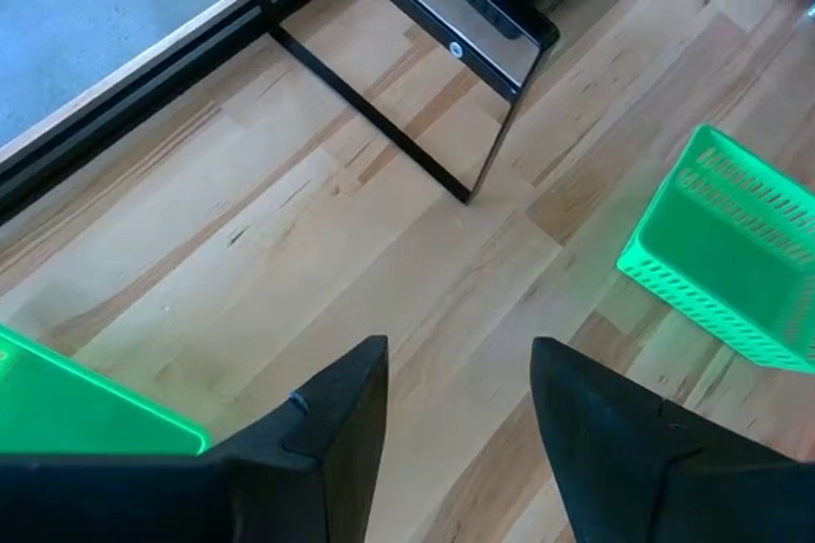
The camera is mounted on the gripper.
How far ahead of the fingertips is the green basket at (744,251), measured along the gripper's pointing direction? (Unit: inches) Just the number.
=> 10.3
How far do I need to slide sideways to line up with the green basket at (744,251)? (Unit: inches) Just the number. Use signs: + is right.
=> 9.2
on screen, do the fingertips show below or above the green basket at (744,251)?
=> below
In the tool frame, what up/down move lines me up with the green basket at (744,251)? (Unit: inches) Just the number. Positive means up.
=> -2.1
